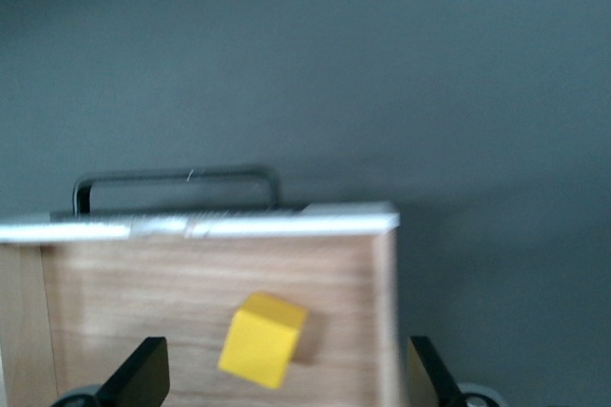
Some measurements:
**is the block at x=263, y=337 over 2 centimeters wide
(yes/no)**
yes

